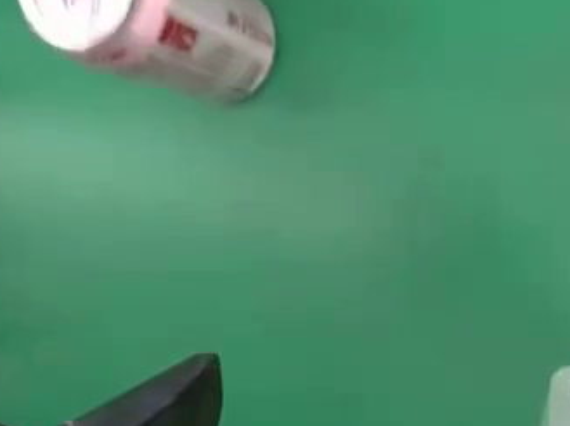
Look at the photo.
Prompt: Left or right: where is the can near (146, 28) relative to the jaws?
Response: For the can near (146, 28), it's left.

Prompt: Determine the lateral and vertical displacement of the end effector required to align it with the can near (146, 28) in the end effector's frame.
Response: Go 0.093 m left and 0.074 m up.

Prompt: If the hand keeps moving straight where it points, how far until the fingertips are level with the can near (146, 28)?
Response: Around 0.141 m forward.

